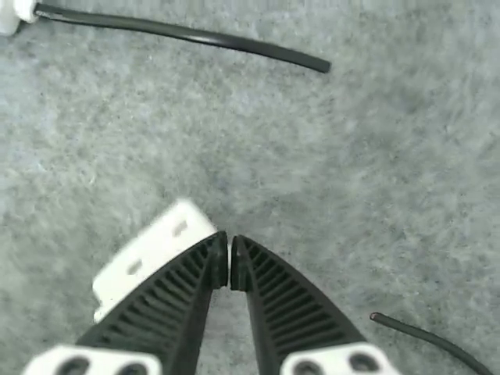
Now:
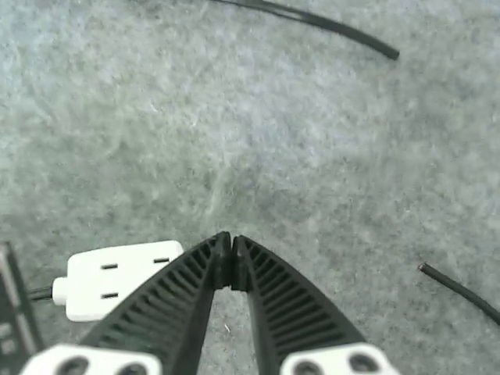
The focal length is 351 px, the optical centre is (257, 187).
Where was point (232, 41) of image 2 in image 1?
[128, 70]
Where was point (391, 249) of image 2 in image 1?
[338, 297]
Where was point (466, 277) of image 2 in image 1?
[427, 319]
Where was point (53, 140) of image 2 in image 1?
out of view
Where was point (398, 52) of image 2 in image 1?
[330, 63]
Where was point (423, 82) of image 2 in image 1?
[362, 97]
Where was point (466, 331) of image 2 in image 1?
out of view
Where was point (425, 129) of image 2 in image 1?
[368, 152]
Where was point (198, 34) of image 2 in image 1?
[86, 67]
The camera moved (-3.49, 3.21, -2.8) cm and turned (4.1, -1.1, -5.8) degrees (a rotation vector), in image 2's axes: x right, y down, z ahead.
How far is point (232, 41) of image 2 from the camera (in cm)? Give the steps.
Same point in image 1: (128, 70)
Lens distortion: small
With the camera's turn undone = (128, 70) rotated by (-4.1, 1.1, 5.8) degrees = (149, 86)
Shift in x = 149 - 232 = -83 px
Pixels from centre = 149 - 257 = -108 px
Depth = (focal length * move right - pixels from centre * move ahead) / shift = (351 * (-3.49) - (-108) * (-2.8)) / (-83) = (-1224.99 - 302.4) / (-83) = -1527.39 / (-83) = 18.4 cm
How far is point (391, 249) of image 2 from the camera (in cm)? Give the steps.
Same point in image 1: (338, 297)
Lens distortion: small
With the camera's turn undone = (338, 297) rotated by (-4.1, 1.1, 5.8) degrees = (334, 334)
Shift in y = 334 - 249 = 85 px
Pixels from centre = 334 - 187 = 147 px
Depth = (focal length * move down - pixels from centre * move ahead) / shift = (351 * 3.21 - 147 * (-2.8)) / 85 = (1126.71 - (-411.6)) / 85 = 1538.31 / 85 = 18.1 cm
